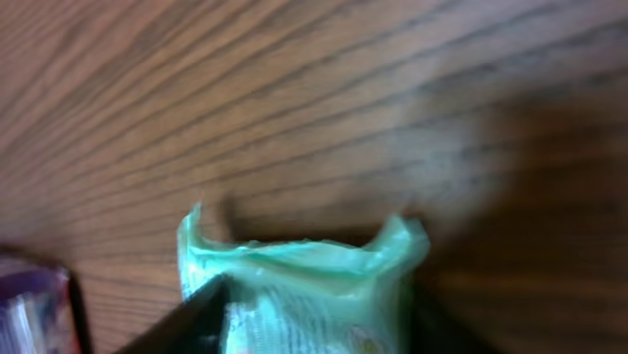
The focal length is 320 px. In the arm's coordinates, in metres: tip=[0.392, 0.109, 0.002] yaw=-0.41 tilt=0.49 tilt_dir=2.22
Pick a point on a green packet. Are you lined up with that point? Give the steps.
Green packet: at (317, 294)
Going straight down, the gripper lands at: (310, 292)
Error right in the picture: about 0.005 m
Error up in the picture: about 0.004 m
Picture right, in the arm's axes = (cos(yaw), sin(yaw)) = (cos(-0.41), sin(-0.41)) = (0.917, -0.399)
Picture up, in the arm's axes = (-sin(yaw), cos(yaw)) = (0.399, 0.917)
Move = error right * picture right + error up * picture up = 0.005 * (0.917, -0.399) + 0.004 * (0.399, 0.917) = (0.006, 0.002) m
New position = tip + move = (0.392, 0.109) + (0.006, 0.002) = (0.398, 0.111) m
Length of the move = sqrt(0.006^2 + 0.002^2) = 0.006 m
Lined up (within 0.02 m)? 0.006 < 0.02, so yes
